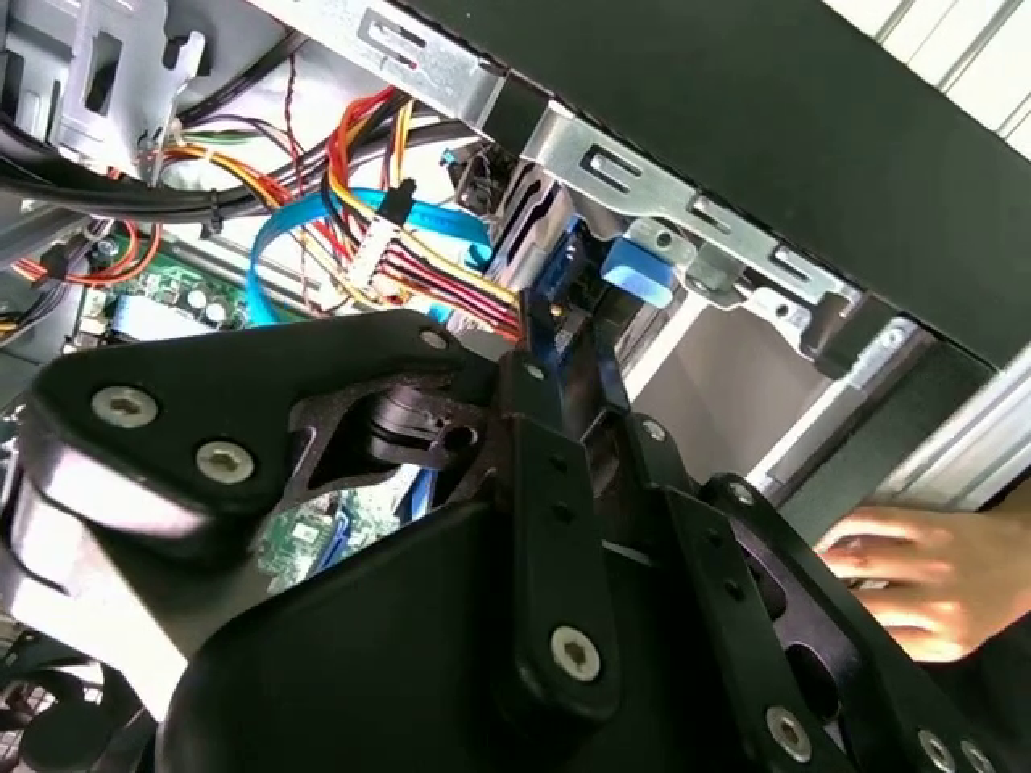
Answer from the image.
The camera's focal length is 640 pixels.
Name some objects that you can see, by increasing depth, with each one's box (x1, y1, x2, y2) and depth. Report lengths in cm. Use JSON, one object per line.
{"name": "metal drive bracket", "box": [251, 0, 504, 129], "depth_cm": 11.3}
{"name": "metal drive bracket", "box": [522, 101, 860, 306], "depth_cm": 12.5}
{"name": "blue plastic latch", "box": [601, 238, 678, 309], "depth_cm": 14.3}
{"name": "multicolored wire bundle", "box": [322, 89, 519, 340], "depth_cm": 15.2}
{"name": "black cable", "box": [0, 93, 474, 224], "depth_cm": 18.6}
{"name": "blue ribbon cable", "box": [245, 188, 491, 327], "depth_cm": 19.4}
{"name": "metal drive bracket", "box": [52, 0, 206, 177], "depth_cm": 21.2}
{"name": "black cable", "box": [179, 31, 308, 127], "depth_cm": 25.4}
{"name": "multicolored wire bundle", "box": [13, 222, 161, 287], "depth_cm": 27.7}
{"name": "green circuit board", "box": [84, 237, 303, 330], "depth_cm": 29.5}
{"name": "green circuit board", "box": [256, 494, 338, 593], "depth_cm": 38.2}

